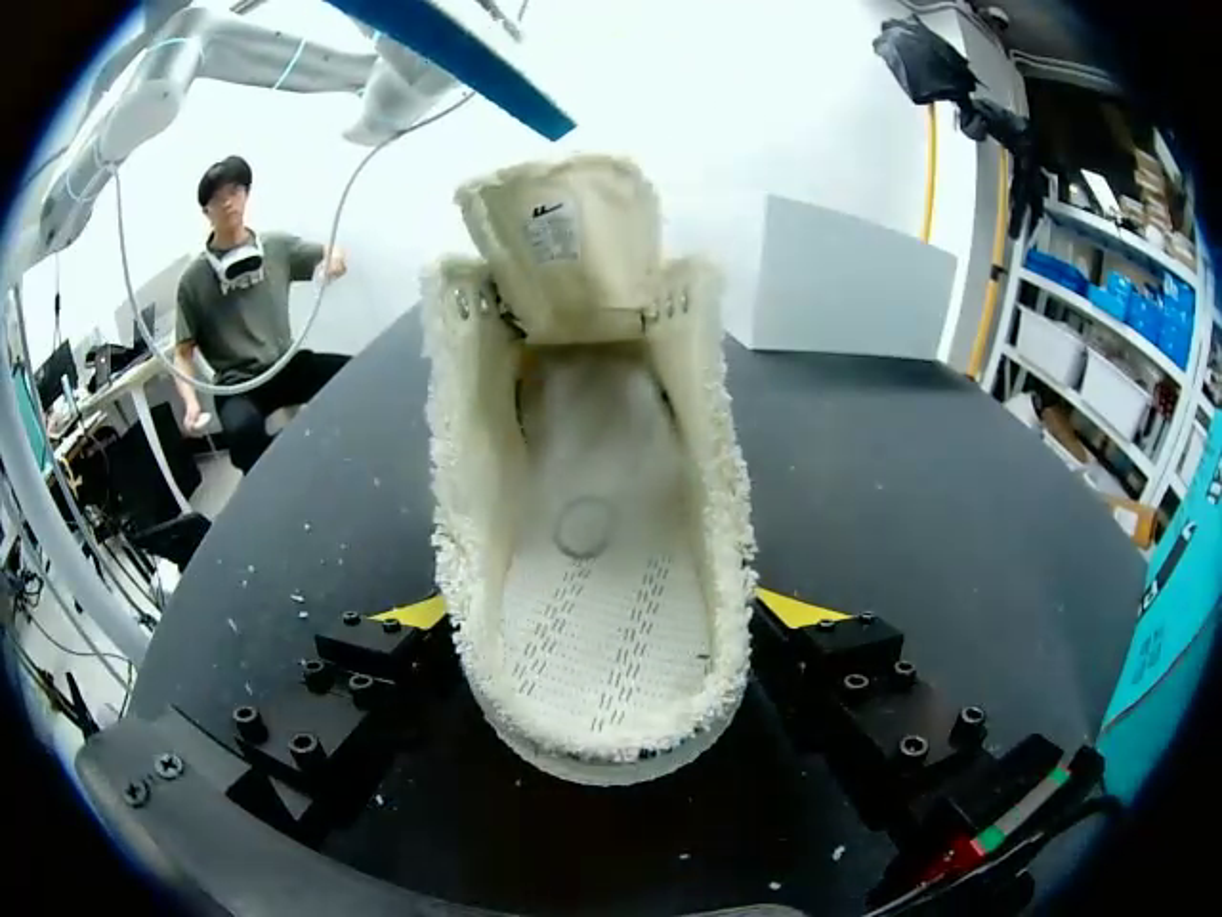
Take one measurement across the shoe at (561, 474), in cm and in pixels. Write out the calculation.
True span ≈ 7.0 cm
Endpoints: (434, 486), (742, 457)
Span in pixels = √((742 - 434)² + (486 - 457)²) = 309 px
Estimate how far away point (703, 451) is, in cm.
9.1
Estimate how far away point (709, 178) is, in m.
1.236
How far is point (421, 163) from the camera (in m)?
1.058
